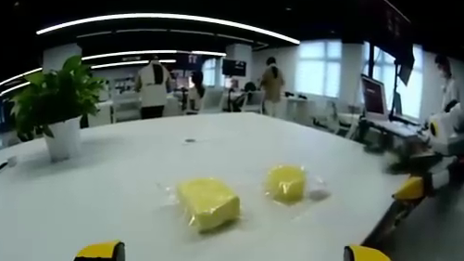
1. how wide the square block located at column 207, row 202 is in cm?
roughly 7.7 centimetres
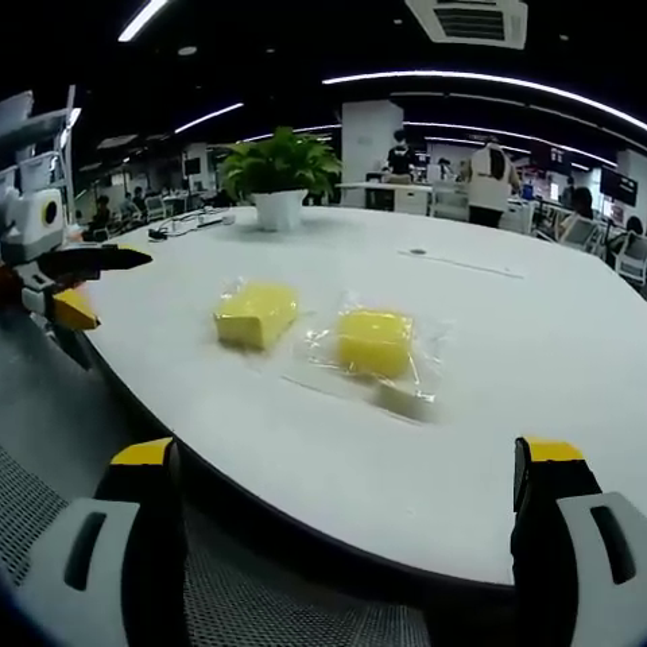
2. how wide the rounder block located at column 375, row 340 is in cm?
roughly 7.2 centimetres
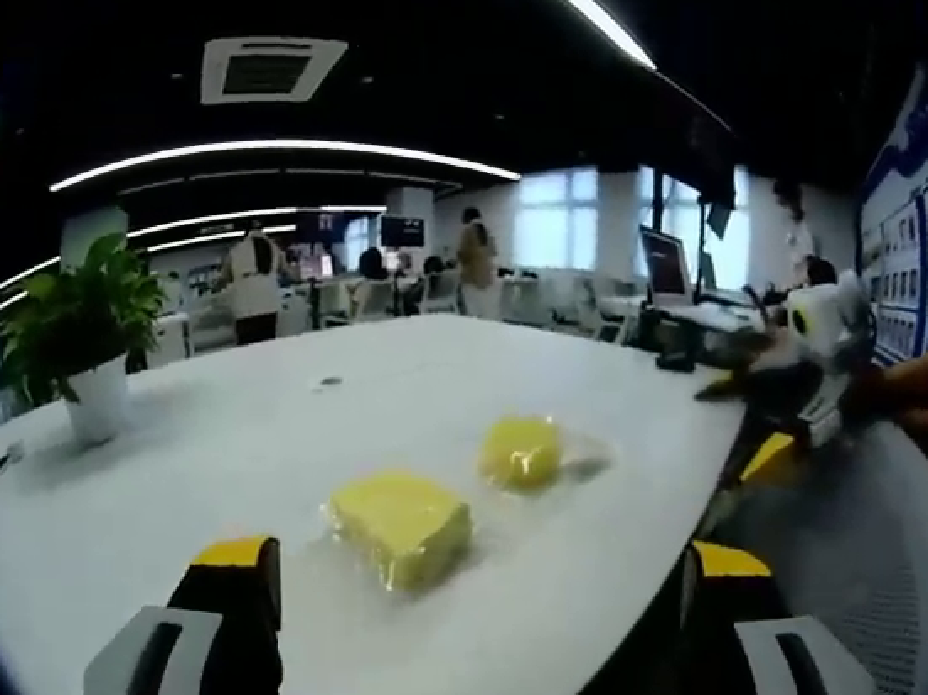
3. how wide the rounder yellow silicone block located at column 521, row 450 is in cm?
roughly 7.9 centimetres
